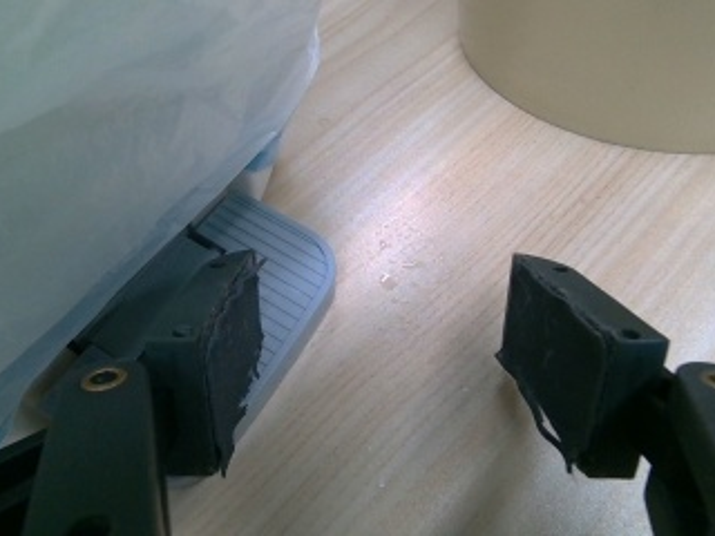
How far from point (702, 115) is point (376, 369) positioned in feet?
0.38

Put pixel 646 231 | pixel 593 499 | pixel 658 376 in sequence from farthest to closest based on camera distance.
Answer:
pixel 646 231 → pixel 593 499 → pixel 658 376

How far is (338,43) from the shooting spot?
0.20m

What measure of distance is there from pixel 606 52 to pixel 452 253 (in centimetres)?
7.0

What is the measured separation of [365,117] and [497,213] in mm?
60

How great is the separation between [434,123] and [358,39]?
6.0 centimetres

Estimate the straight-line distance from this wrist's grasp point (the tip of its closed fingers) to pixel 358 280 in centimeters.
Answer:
2.2

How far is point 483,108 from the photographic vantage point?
0.17m

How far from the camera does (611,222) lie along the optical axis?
138mm

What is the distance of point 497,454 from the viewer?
107 millimetres

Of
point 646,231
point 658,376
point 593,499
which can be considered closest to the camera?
point 658,376

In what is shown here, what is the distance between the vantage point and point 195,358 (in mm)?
69

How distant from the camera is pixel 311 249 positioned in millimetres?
131

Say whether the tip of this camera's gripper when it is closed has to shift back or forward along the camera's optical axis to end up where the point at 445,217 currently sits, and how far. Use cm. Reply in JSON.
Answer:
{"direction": "forward", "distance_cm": 2.9}

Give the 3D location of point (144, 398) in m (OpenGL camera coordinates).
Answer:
(-0.028, -0.017, -0.062)

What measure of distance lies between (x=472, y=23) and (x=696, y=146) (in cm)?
8.2

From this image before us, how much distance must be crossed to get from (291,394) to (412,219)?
0.06 meters

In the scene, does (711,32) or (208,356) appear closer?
(208,356)

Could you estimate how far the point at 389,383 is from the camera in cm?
11.7

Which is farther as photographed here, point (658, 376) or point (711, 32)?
point (711, 32)

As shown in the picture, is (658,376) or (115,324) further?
(115,324)

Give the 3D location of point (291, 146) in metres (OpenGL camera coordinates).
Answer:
(-0.023, 0.042, -0.165)

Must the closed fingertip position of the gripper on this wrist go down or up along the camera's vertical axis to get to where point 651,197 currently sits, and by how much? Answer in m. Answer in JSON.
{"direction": "up", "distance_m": 0.028}

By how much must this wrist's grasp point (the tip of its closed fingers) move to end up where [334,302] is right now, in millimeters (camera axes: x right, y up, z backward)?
(-13, -2, -17)

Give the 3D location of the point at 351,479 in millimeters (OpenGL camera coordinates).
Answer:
(-1, -46, -106)

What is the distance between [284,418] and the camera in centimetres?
11.4

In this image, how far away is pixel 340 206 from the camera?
5.87 inches
